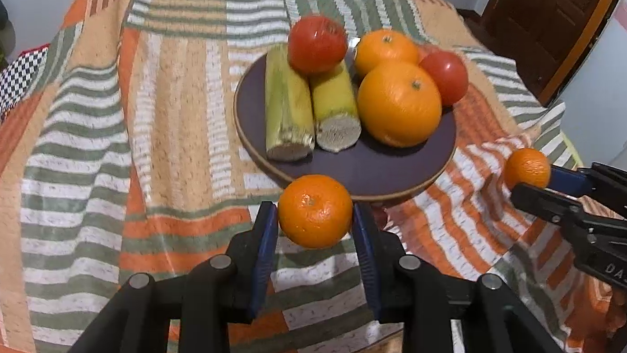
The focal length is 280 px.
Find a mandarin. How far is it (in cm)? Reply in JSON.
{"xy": [314, 211], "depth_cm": 11.2}
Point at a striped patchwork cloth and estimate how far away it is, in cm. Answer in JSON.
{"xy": [90, 137], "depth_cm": 19.3}
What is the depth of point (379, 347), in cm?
12.2
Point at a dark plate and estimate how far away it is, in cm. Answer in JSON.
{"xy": [361, 166], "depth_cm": 20.3}
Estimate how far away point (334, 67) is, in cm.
21.2
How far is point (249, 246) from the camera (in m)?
0.087
